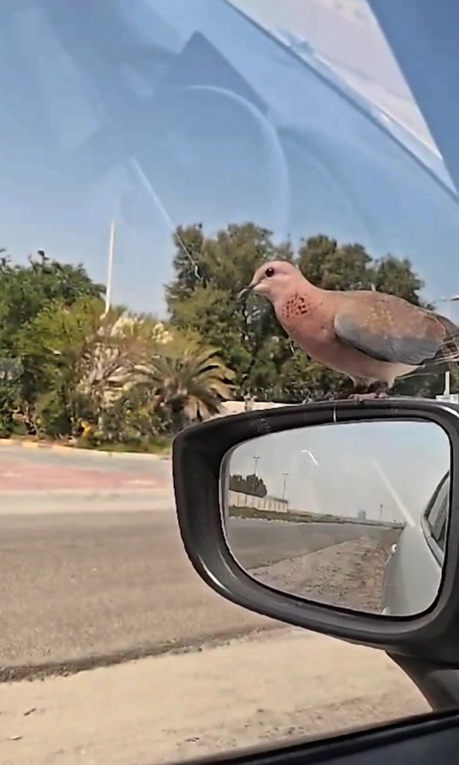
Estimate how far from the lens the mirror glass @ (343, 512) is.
Around 108.4 cm
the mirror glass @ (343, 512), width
Around 16.5 cm
